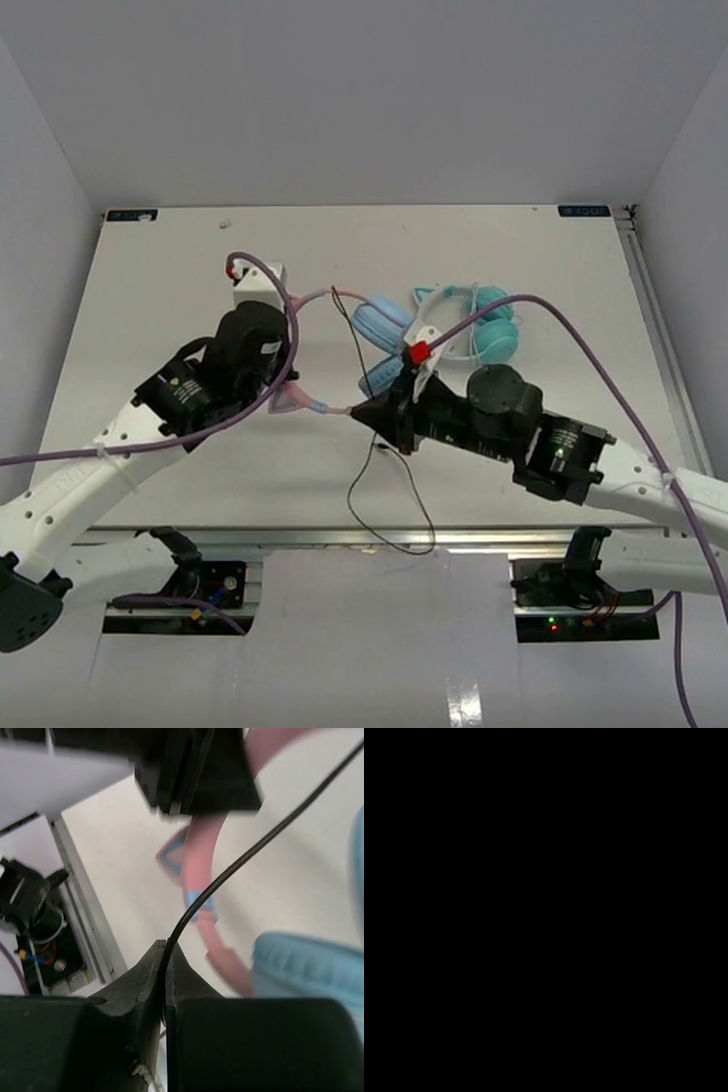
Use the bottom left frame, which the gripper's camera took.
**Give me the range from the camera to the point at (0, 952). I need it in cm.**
Somewhere near 50.1cm.

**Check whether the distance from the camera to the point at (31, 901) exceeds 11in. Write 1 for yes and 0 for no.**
1

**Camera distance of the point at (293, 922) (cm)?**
I'd say 42.0cm.

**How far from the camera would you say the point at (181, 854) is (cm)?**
It's roughly 24.0cm from the lens.

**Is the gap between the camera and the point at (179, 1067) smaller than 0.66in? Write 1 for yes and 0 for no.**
0

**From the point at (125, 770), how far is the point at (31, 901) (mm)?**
Around 430mm, point to point.

